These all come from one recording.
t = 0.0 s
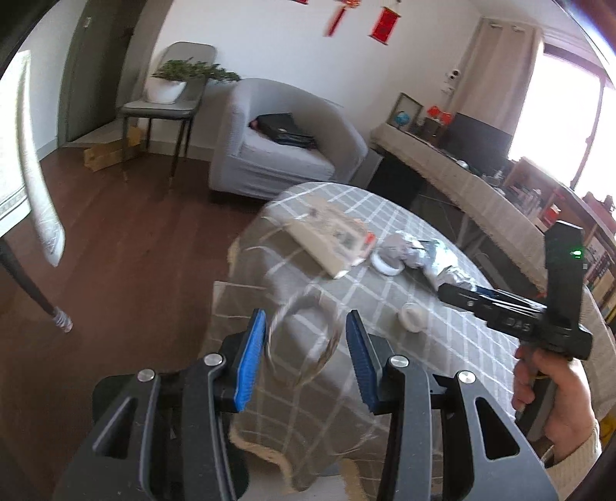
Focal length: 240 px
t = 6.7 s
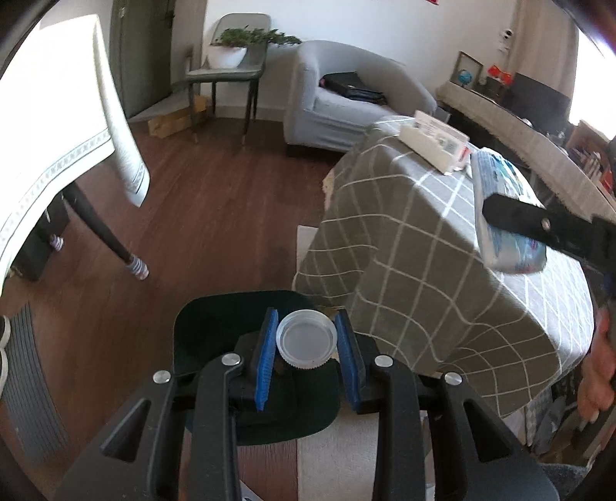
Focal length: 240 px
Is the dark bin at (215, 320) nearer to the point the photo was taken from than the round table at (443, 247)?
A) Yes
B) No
B)

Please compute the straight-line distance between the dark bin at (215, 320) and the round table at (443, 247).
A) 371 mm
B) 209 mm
A)

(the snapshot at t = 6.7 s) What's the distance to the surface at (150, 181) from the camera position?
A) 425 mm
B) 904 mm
B)

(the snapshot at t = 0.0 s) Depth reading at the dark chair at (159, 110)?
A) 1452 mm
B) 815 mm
B)

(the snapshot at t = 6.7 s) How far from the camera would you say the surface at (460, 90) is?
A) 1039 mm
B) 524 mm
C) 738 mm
A)

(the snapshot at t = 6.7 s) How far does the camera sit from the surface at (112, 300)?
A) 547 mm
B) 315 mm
A)

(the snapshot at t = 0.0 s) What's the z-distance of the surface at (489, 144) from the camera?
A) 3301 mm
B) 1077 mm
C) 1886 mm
B)

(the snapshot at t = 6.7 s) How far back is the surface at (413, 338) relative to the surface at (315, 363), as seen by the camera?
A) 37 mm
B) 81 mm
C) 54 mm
B)

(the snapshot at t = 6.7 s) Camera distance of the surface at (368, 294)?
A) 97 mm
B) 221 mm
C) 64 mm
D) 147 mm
B)

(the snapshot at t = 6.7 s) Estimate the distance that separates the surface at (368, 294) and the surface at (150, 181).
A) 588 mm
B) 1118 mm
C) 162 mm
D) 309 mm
B)

